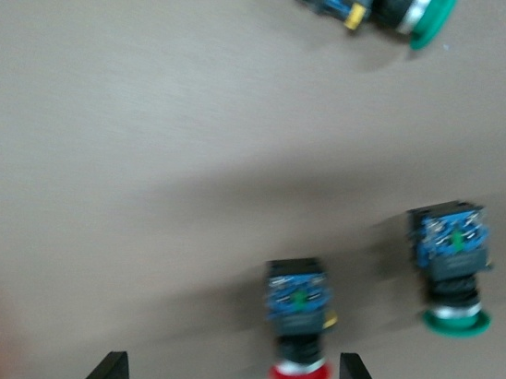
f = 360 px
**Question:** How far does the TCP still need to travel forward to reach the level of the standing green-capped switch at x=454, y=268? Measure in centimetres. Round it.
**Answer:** ~4 centimetres

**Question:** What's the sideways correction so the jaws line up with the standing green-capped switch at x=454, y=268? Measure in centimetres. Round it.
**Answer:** 12 centimetres to the right

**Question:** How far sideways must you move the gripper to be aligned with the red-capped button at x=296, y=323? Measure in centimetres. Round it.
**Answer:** 3 centimetres to the right

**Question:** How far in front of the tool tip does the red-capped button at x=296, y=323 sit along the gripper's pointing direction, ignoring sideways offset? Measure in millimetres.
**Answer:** ~46 millimetres

